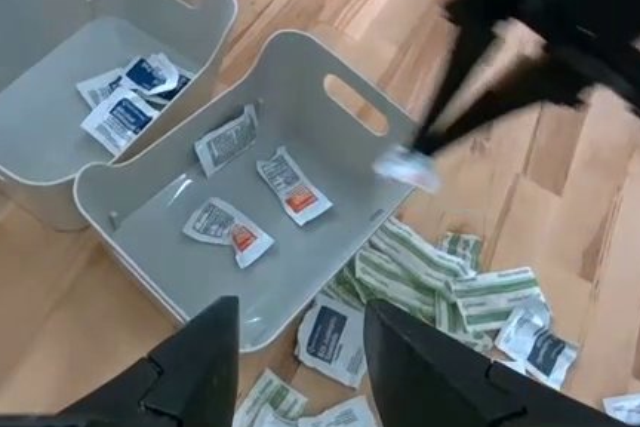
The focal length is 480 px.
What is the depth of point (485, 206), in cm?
39.1
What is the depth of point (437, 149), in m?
0.237
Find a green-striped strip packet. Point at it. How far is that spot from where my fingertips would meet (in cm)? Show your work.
Where the fingertips would meet: pixel (303, 326), depth: about 11.0 cm
Green-striped strip packet: pixel (488, 295), depth: about 35.3 cm
Ahead = object depth - fingertip depth = 35.3 - 11.0 = 24.3 cm
Right of the fingertips: about 15.9 cm
Down from the fingertips: about 2.0 cm
Straight-line distance = sqrt(ahead^2 + right^2 + down^2) = sqrt(24.3^2 + 15.9^2 + 2.0^2) = 29.1 cm
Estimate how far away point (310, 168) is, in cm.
37.3
